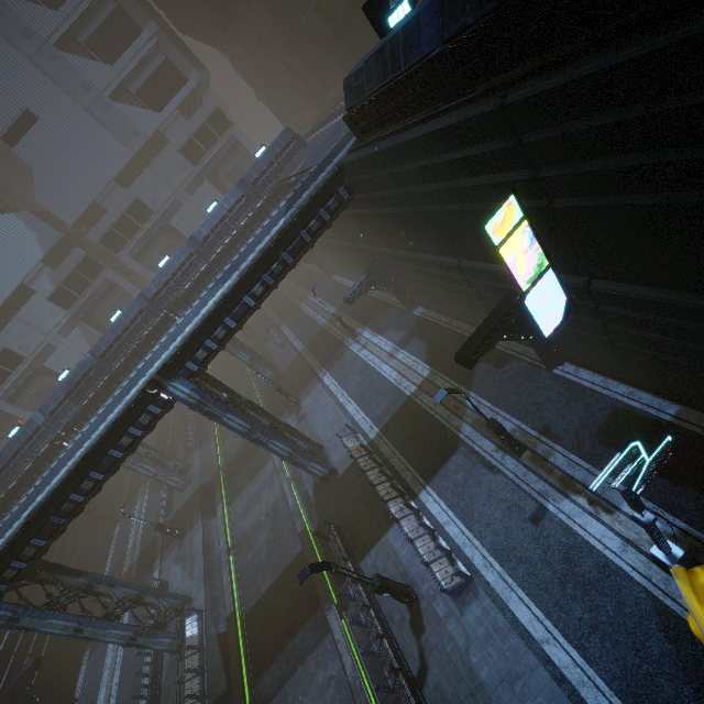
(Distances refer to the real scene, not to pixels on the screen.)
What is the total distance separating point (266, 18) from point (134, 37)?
1722cm

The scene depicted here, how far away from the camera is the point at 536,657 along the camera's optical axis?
11.0 meters

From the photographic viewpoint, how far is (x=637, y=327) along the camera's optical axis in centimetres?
1048

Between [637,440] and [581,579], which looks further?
[581,579]

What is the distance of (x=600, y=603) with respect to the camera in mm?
10797

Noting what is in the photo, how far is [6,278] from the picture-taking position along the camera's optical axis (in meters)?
43.4

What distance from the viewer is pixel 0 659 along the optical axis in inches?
998

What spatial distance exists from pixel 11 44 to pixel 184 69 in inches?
674

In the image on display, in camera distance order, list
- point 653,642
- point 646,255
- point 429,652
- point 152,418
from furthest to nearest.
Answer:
point 152,418 > point 429,652 > point 653,642 > point 646,255

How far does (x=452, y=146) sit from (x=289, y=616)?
2319 centimetres

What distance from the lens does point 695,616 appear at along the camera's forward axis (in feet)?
27.6

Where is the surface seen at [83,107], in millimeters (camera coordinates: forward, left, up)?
(41031, 31350, 28530)

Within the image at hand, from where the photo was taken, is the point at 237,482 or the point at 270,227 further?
the point at 237,482

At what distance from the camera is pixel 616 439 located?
13.0 meters

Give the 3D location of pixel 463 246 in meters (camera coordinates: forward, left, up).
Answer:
(14.50, -4.60, 4.33)

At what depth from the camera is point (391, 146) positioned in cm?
1190

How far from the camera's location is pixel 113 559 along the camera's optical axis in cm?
3631

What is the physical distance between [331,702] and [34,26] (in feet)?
210

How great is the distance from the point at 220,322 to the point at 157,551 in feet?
85.8

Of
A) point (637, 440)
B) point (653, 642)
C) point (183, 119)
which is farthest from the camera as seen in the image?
point (183, 119)

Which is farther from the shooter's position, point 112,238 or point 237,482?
point 112,238

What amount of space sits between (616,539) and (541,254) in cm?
950

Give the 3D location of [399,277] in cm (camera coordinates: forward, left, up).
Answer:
(2388, -325, 504)
